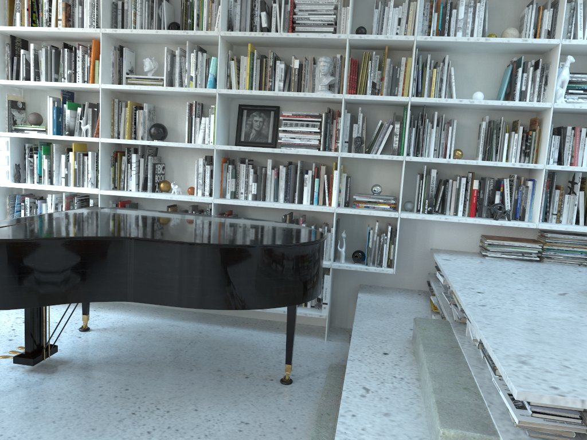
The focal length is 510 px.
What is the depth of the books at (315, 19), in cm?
342.0
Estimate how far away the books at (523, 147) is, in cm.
330.5
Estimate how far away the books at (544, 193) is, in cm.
332.1
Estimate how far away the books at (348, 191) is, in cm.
353.4
